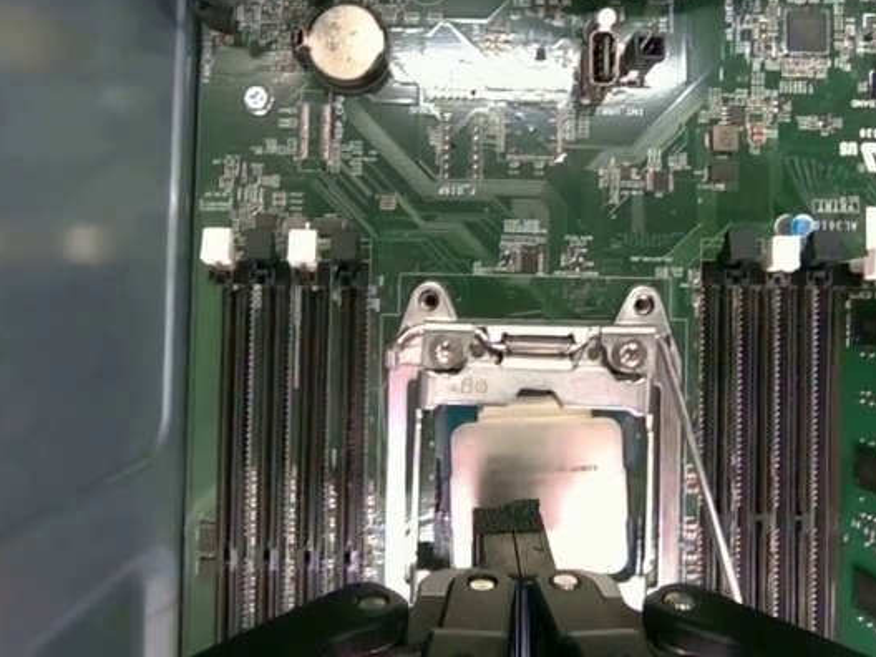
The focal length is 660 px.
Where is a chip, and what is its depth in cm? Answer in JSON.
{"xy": [803, 25], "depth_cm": 17.6}
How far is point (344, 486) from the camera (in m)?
0.169
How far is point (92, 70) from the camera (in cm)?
13.0
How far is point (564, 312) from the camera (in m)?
0.172
